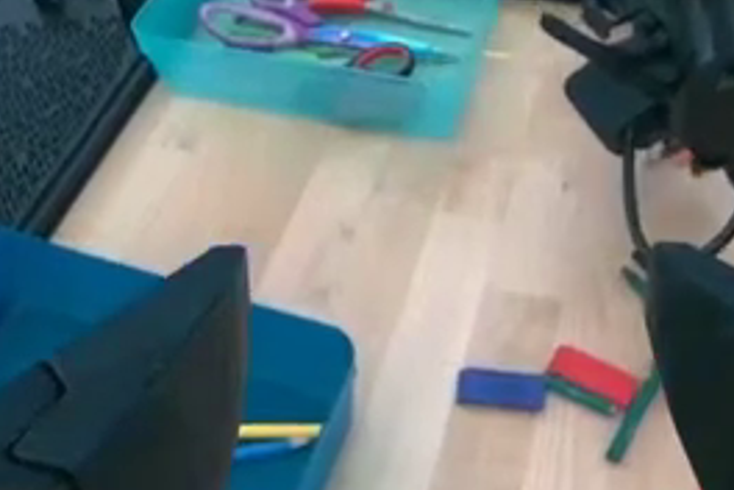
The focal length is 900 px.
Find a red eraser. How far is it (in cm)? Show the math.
Pixel: (576, 366)
Opposite edges: (553, 354), (635, 396)
Size in the image = sqrt((635 - 553)^2 + (396 - 354)^2) = 92 px
Actual size: about 5.0 cm
Depth = focal length * actual size / size in the image = 900 * 5.0 / 92 = 48.9 cm
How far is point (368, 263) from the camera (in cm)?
59.3
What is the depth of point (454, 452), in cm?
49.9
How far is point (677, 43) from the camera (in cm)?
43.4
